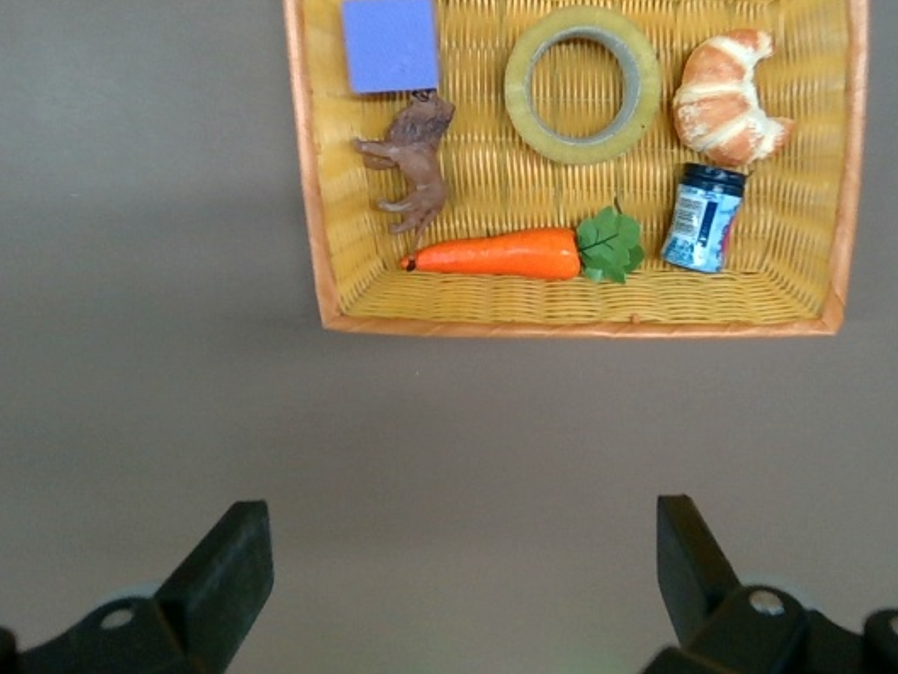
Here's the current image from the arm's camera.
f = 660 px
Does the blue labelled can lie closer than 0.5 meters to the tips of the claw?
yep

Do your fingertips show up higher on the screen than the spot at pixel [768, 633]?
Yep.

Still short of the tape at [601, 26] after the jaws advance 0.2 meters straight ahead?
yep

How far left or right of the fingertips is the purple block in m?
To line the gripper up with the purple block, it needs to move 0.066 meters to the left.

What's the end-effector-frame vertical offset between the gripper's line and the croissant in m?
The TCP, moving up or down in the tool frame to center on the croissant, needs to go 0.128 meters up.

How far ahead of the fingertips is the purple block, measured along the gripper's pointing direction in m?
Counting only the direction the gripper points, the purple block is ahead of the jaw tips by 0.299 meters.

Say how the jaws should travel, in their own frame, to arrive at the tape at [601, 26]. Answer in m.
The hand-frame displacement from the fingertips to the tape at [601, 26] is 0.080 meters to the right, 0.197 meters up and 0.334 meters forward.

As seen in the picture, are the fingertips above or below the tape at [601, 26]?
The fingertips appear below the tape at [601, 26] in the picture.

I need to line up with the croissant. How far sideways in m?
The left/right gap between the gripper fingers and the croissant measures 0.167 meters to the right.

